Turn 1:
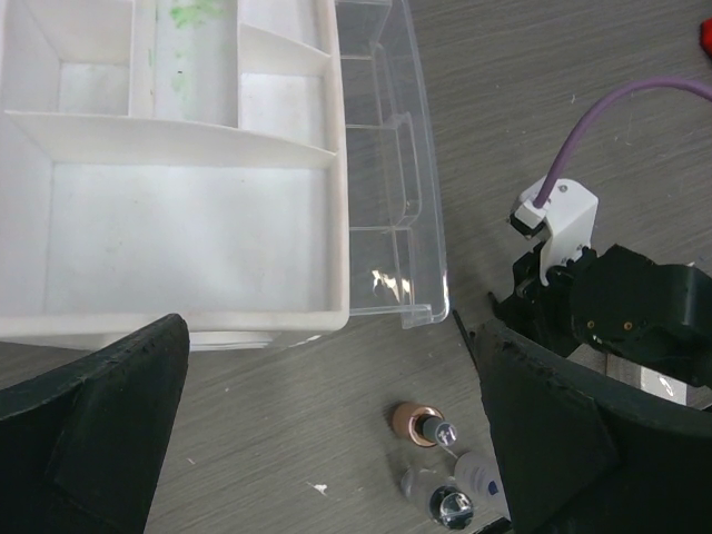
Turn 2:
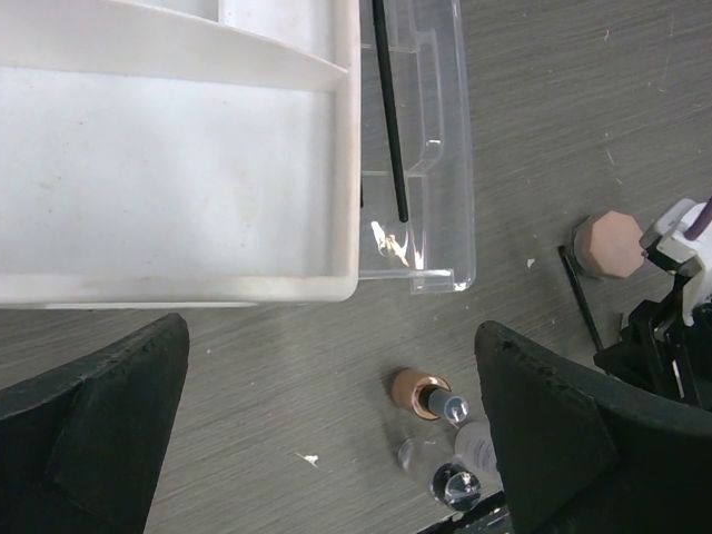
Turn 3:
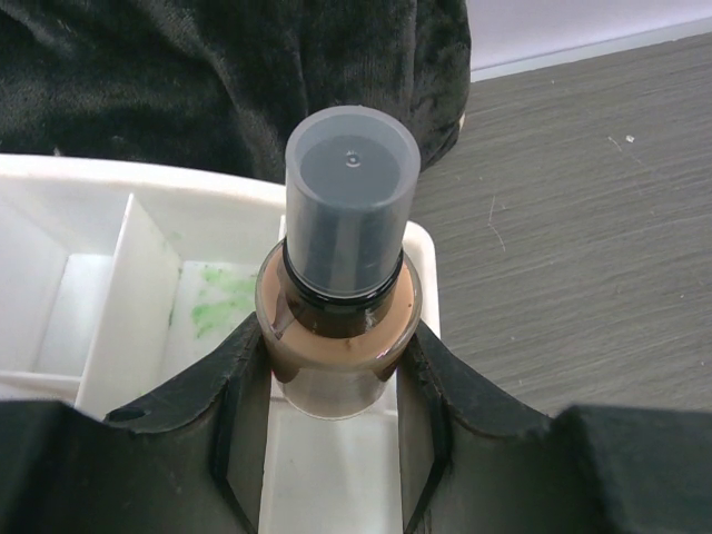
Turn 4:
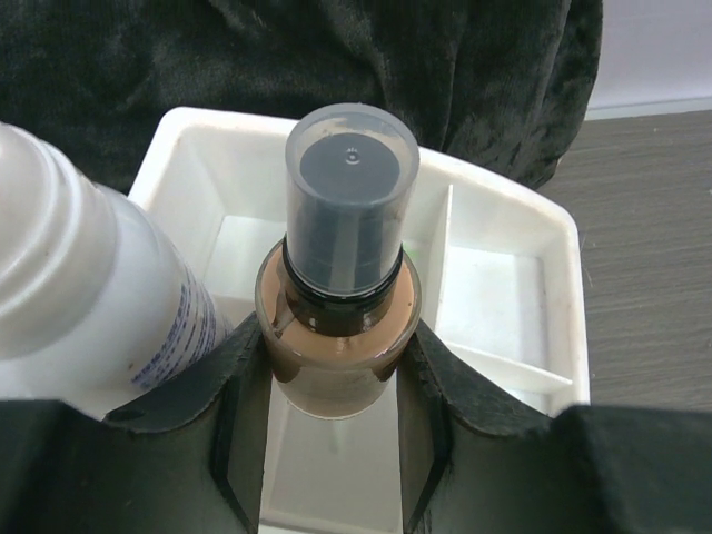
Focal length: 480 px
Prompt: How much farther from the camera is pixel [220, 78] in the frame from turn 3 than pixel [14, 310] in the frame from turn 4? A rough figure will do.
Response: 15 cm

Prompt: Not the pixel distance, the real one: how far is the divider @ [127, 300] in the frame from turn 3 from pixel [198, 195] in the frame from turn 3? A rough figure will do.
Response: approx. 4 cm

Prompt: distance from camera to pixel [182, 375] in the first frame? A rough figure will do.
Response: approx. 14 cm

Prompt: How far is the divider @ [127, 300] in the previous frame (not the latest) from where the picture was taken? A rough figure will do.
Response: approx. 15 cm

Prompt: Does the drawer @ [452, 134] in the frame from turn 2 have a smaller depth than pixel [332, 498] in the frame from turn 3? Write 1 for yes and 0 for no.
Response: 0

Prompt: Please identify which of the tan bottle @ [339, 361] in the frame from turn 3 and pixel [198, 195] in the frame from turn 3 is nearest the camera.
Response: the tan bottle @ [339, 361] in the frame from turn 3

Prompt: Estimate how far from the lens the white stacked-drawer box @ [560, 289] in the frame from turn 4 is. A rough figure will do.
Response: approx. 20 cm

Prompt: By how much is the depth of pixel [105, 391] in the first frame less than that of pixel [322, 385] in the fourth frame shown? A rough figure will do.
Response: 2 cm

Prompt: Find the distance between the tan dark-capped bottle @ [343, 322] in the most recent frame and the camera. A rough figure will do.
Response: approx. 10 cm

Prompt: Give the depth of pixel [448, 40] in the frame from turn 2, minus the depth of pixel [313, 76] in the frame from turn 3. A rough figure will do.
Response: 4 cm

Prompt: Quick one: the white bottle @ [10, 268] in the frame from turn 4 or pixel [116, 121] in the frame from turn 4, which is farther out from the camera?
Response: pixel [116, 121] in the frame from turn 4

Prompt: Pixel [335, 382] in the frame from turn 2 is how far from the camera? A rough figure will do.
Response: approx. 42 cm

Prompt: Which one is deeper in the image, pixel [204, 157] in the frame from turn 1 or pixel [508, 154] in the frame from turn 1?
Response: pixel [508, 154] in the frame from turn 1

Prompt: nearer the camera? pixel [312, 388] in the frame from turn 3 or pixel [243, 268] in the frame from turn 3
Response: pixel [312, 388] in the frame from turn 3

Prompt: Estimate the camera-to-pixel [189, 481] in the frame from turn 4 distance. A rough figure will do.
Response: approx. 6 cm

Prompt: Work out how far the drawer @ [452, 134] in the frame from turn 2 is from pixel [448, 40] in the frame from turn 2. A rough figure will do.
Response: approx. 6 cm

